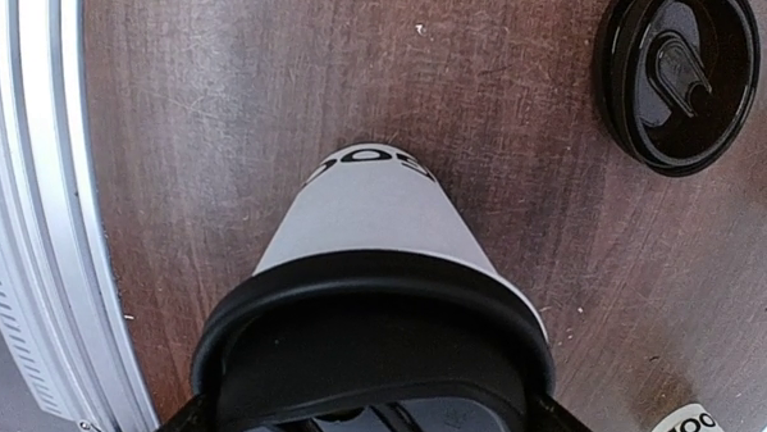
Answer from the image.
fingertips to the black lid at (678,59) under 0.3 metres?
yes
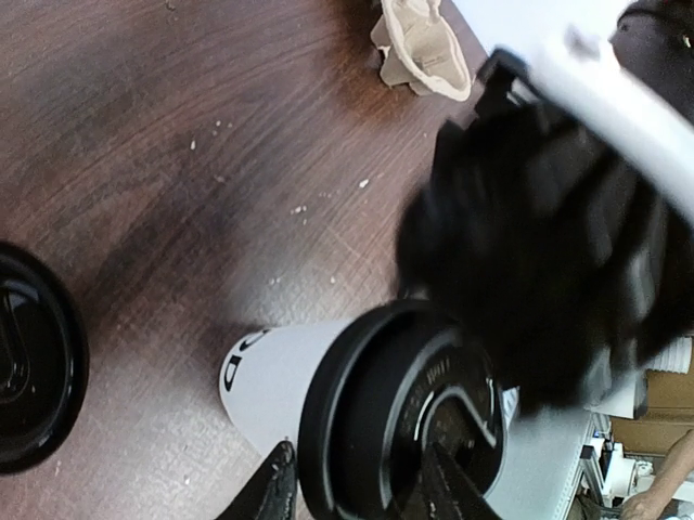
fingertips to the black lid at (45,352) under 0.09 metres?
no
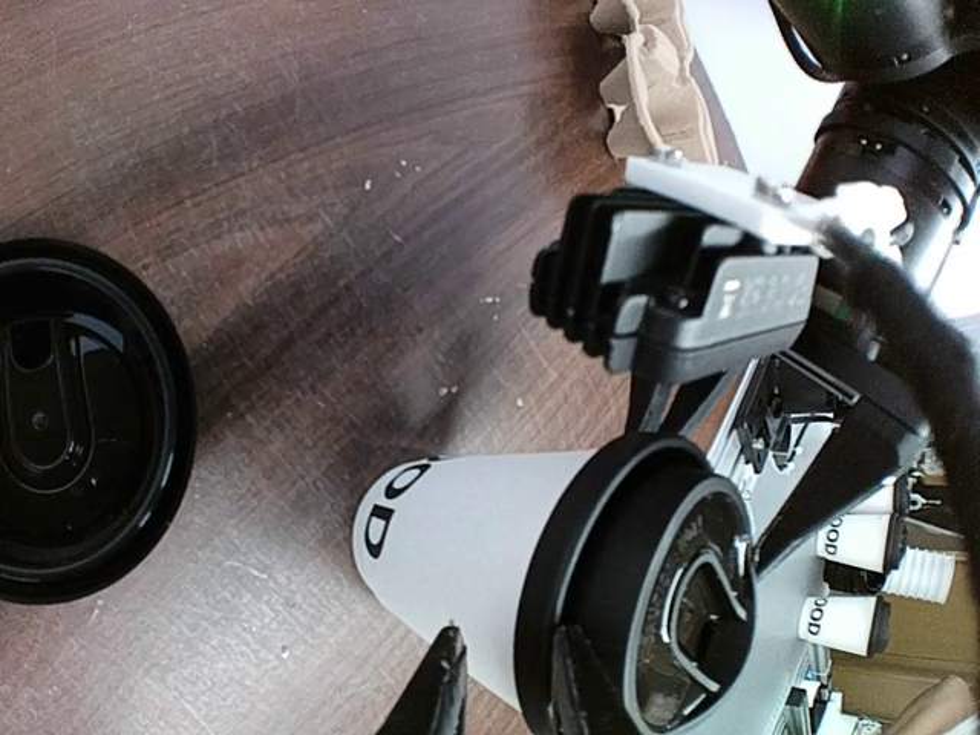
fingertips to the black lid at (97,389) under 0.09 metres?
no
